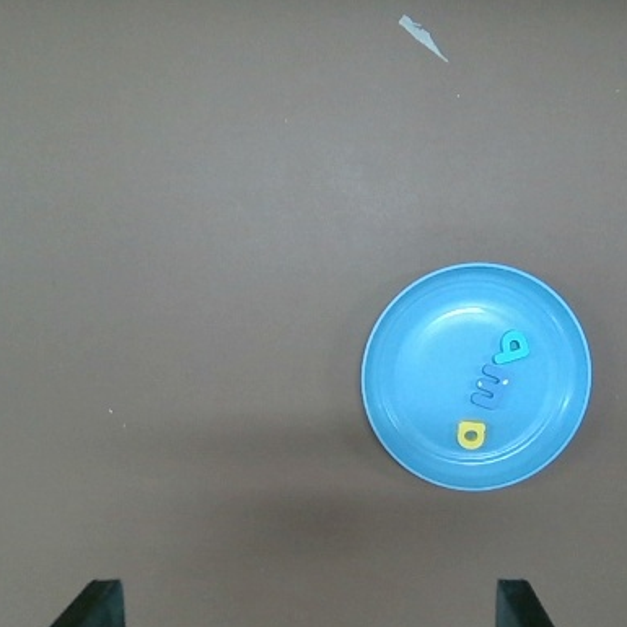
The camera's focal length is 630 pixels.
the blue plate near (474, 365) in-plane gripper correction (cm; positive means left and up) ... [-11.8, +1.9]
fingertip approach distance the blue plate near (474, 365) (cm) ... 39.6
